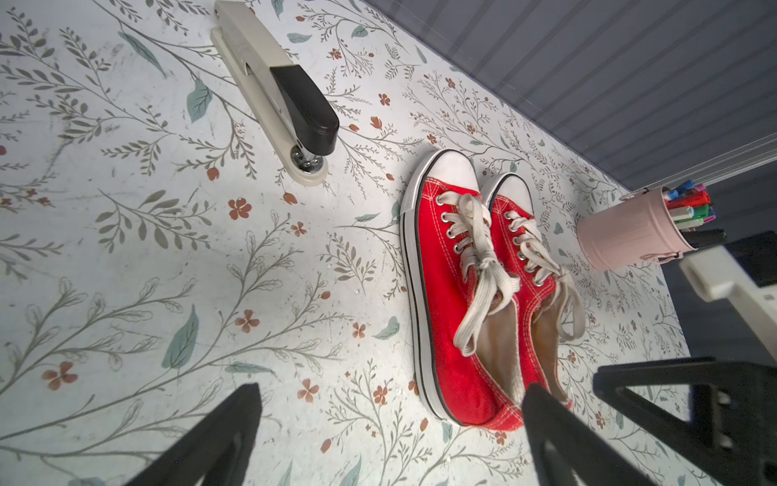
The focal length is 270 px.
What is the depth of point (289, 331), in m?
0.20
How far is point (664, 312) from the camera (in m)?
0.54
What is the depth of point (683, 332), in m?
0.59
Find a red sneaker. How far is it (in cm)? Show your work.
Location: (457, 277)
Endpoints: (447, 149), (478, 425)
Size in pixels = √((478 − 447)² + (425 − 149)²) = 278 px
Physical size ≈ 23.5 cm
Distance = focal length × physical size ÷ size in pixels = 270 × 23.5 ÷ 278 = 22.8 cm
